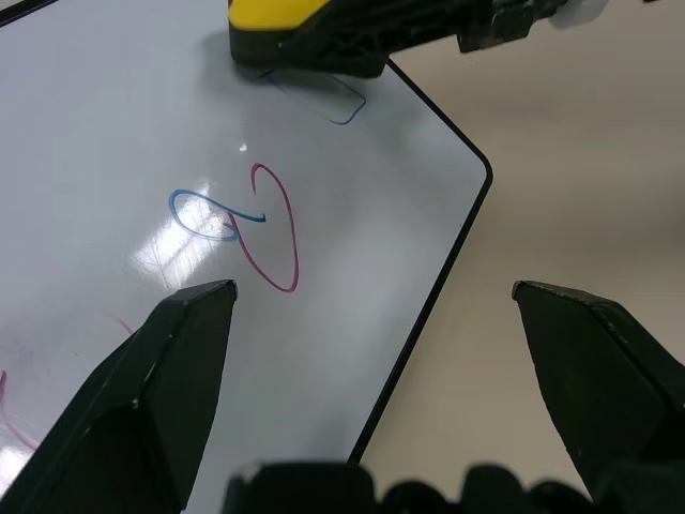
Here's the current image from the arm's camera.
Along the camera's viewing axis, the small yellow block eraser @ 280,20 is 162 millimetres out.
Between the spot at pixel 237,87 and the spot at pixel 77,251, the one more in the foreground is the spot at pixel 77,251.
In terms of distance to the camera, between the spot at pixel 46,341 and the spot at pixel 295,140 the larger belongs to the spot at pixel 295,140.
